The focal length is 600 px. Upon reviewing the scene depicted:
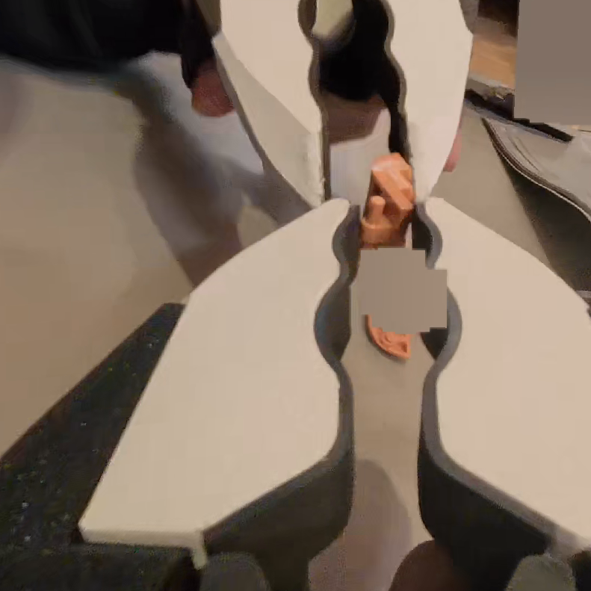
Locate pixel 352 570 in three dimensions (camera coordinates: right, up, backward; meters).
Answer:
(0.019, -0.079, -0.182)

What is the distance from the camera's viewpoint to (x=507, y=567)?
69mm

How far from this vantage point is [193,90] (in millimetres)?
221

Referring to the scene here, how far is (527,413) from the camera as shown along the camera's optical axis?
7.5 cm

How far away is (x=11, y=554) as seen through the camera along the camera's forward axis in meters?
0.068

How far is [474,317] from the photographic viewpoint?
0.295ft

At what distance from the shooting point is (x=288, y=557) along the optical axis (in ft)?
0.250

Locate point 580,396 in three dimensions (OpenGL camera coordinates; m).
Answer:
(0.038, -0.013, -0.076)

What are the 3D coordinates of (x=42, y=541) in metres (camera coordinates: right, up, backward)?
(-0.025, -0.025, -0.069)

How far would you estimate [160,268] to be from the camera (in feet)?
0.804

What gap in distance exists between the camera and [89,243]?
9.78 inches

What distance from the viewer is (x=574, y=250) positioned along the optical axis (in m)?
0.289
